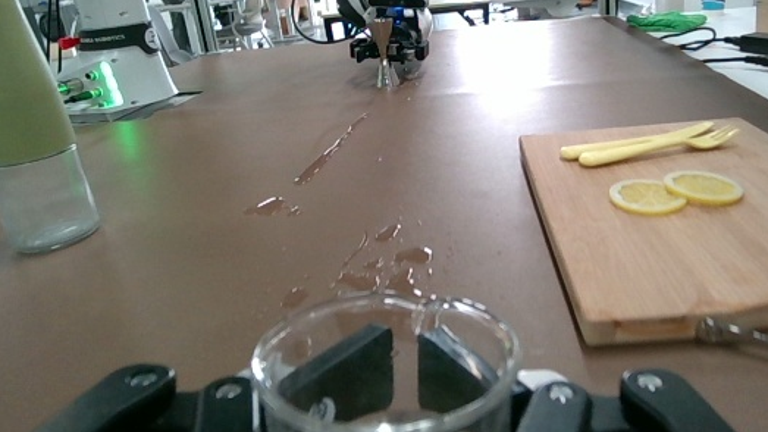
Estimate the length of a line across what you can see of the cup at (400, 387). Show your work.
Actual span ≈ 4.6 cm
Endpoints: (257, 387), (510, 387)
Span in the image = 510 − 257 = 253 px
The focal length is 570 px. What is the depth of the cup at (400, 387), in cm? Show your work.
Depth = focal length × actual span ÷ span in the image = 570 × 4.6 ÷ 253 = 10.4 cm
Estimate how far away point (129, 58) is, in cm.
98.2
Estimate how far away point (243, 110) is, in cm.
94.3
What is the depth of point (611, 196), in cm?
44.4
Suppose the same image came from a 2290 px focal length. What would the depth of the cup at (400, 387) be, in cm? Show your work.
Depth = focal length × actual span ÷ span in the image = 2290 × 4.6 ÷ 253 = 41.6 cm
